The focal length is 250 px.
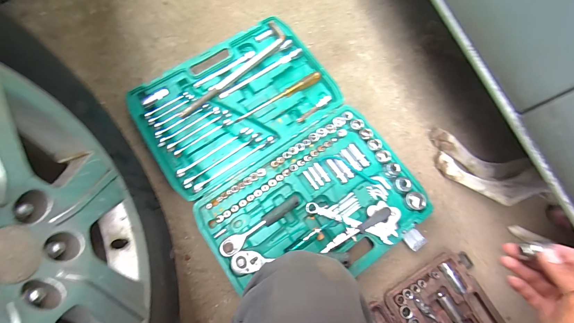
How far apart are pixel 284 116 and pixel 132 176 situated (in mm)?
355

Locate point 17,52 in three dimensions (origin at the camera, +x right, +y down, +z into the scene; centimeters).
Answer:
(-35.8, -14.5, 32.9)

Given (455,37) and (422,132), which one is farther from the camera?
(422,132)

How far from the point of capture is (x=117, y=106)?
2.107 feet

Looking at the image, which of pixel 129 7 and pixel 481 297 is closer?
pixel 481 297

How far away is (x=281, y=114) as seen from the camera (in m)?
0.614

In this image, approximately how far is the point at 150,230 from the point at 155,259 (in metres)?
0.054

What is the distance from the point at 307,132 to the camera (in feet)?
1.945

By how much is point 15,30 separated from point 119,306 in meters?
0.402

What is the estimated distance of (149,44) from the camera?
696 mm

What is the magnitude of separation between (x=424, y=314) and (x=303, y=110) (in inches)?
20.63

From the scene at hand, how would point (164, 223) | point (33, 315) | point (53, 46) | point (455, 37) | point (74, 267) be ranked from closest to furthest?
point (33, 315), point (74, 267), point (455, 37), point (164, 223), point (53, 46)

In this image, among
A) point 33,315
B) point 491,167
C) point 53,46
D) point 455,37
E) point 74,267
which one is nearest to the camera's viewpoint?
point 33,315

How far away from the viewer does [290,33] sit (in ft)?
2.165

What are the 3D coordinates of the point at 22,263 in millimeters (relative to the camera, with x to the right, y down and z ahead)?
(-275, 106, 257)

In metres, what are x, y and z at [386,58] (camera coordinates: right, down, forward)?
(0.281, -0.292, 0.703)

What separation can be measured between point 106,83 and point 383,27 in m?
0.789

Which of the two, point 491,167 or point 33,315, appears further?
point 491,167

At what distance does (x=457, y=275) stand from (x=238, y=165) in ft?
1.772

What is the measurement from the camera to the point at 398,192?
56.9 centimetres

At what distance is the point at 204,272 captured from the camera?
550 mm

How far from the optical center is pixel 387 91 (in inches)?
26.23

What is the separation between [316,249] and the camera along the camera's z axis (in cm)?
53.4
